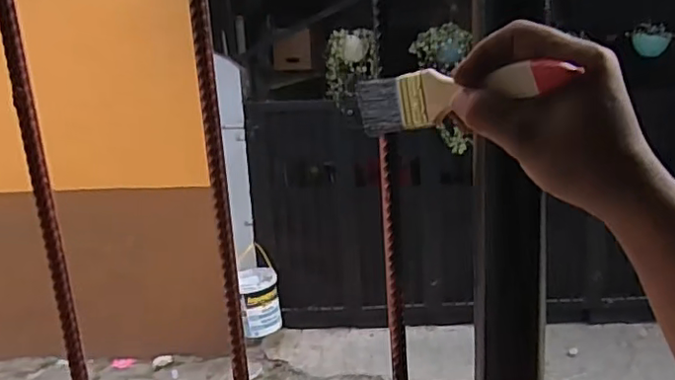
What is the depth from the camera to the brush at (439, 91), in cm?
35.7
